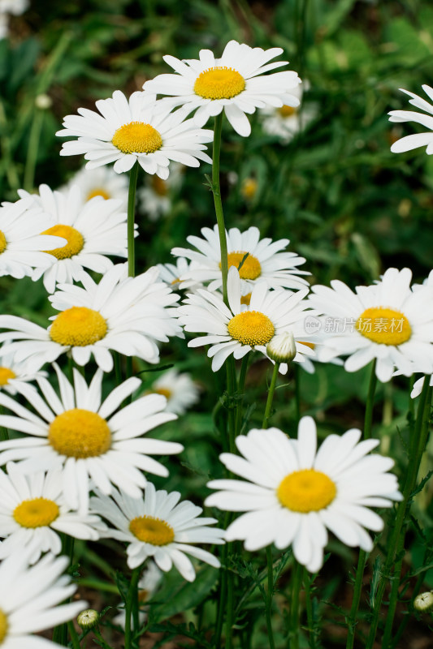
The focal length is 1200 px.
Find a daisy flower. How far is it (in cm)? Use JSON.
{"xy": [305, 490], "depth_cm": 32.3}
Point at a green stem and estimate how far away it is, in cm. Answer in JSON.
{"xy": [218, 199], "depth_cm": 39.7}
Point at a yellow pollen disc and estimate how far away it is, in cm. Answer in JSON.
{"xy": [80, 434], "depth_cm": 33.5}
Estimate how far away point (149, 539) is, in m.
0.360
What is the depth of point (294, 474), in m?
0.330
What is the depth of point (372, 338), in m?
0.361
